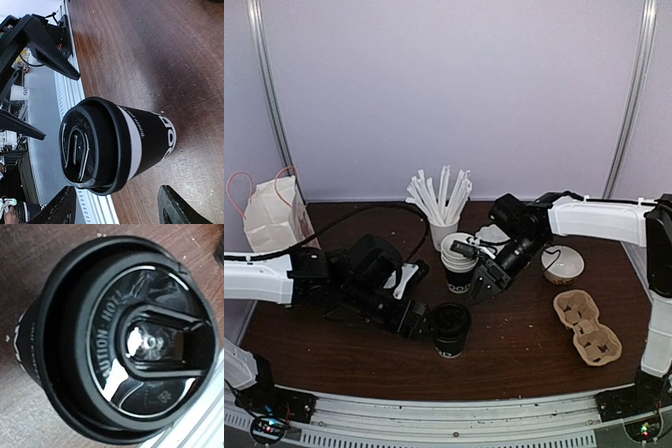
**What's the range from the camera to point (x=122, y=330)?**
That's 3.8 in.

**How far is the coffee @ (x=126, y=337) from where the picture was taken?**
Close to 3.9 in.

**I'd like the distance from the camera to point (x=113, y=335).**
About 3.7 in from the camera.

**Tell me the distance from the viewpoint to point (x=220, y=432).**
It's about 12.5 in away.

**What's the camera depth reading for point (x=221, y=408)?**
Close to 12.5 in.

